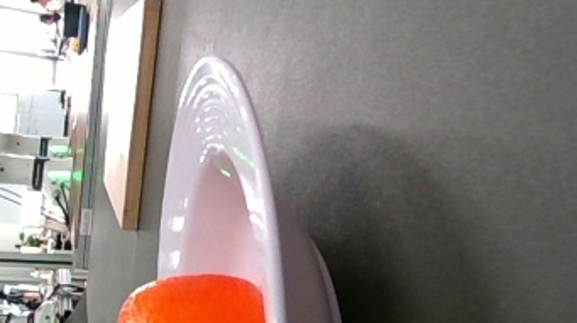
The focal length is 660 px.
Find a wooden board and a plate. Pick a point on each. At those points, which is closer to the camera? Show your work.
Wooden board: pixel (132, 32), depth ≈ 71.6 cm
Plate: pixel (222, 218), depth ≈ 26.3 cm
Compare the depths: 26.3 < 71.6
Answer: plate
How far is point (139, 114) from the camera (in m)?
0.658
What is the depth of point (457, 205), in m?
0.157
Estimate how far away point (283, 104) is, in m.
0.280
